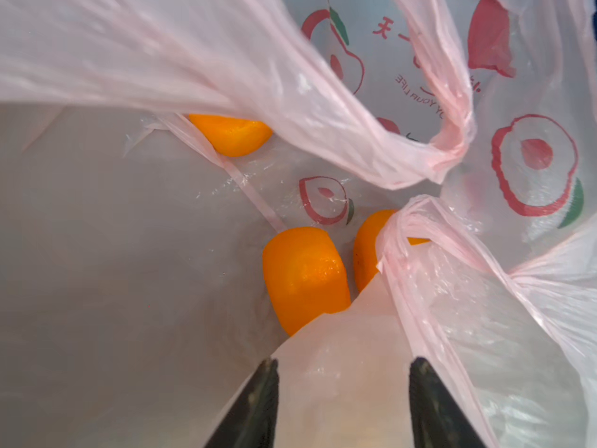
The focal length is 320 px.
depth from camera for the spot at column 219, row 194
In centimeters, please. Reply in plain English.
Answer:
The spot at column 219, row 194 appears at a camera distance of 29.8 cm.
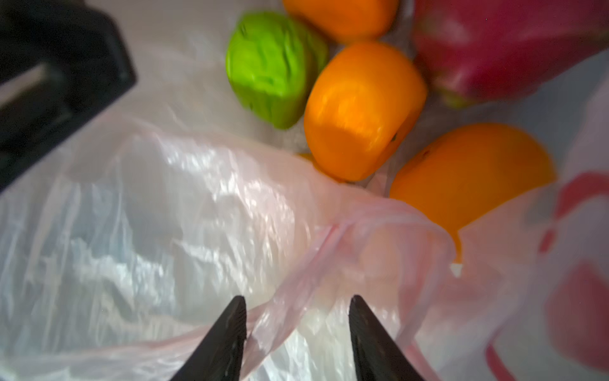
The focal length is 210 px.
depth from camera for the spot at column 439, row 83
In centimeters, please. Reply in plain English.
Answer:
The spot at column 439, row 83 appears at a camera distance of 10.9 cm.
